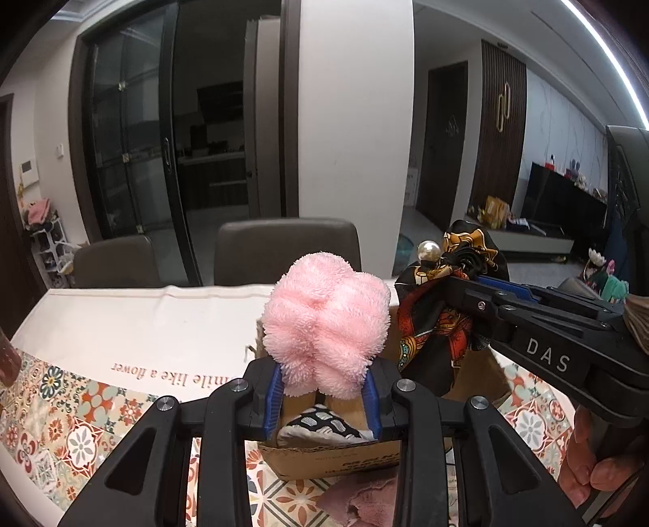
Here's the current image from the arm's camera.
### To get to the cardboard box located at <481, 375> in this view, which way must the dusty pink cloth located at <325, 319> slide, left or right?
Right.

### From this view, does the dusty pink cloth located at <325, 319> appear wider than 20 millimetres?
Yes.

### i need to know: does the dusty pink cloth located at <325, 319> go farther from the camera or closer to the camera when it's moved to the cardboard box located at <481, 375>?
Farther.

